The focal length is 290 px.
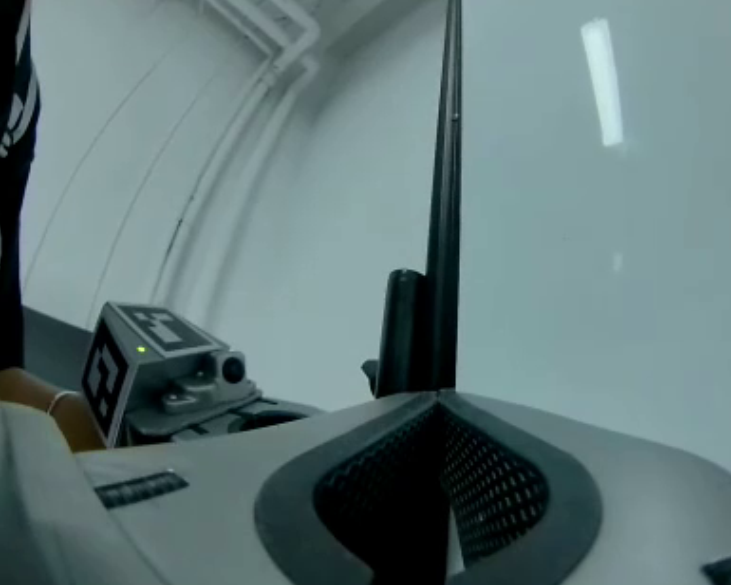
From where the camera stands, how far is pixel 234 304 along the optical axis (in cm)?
127.9

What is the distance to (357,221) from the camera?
94.0cm

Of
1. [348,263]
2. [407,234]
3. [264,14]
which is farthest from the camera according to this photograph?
[264,14]

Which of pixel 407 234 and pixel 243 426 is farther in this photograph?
pixel 407 234

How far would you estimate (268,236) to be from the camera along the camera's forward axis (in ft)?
4.603

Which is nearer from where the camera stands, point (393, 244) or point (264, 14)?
point (393, 244)

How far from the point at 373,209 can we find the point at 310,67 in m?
1.176

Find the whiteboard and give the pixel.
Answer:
(728, 183)

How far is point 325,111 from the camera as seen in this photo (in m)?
1.574

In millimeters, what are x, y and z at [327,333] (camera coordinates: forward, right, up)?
(892, -115, -123)

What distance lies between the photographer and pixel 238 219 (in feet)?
4.330

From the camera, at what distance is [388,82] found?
3.708 ft

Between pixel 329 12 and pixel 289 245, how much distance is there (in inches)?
62.34

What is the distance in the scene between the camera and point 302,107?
159.1 centimetres

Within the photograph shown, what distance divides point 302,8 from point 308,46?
33.7 centimetres

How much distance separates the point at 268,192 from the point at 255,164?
156 mm

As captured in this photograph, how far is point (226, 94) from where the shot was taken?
1.253 m

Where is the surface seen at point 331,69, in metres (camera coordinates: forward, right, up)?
(1.738, -0.331, 1.574)
